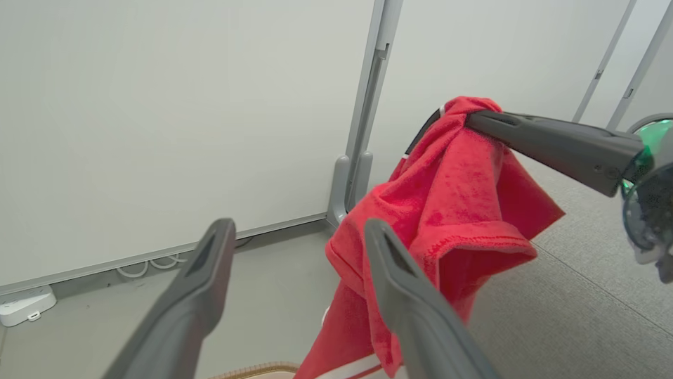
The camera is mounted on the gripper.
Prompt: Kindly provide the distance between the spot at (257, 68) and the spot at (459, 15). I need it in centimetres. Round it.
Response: 52 centimetres

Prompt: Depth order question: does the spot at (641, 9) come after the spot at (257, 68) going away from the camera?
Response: yes

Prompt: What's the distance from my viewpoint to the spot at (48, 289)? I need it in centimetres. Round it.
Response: 60 centimetres

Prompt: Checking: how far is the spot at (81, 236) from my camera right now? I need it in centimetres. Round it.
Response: 58 centimetres

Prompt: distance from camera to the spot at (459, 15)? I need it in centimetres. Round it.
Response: 84 centimetres

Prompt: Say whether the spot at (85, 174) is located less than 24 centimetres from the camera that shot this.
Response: no

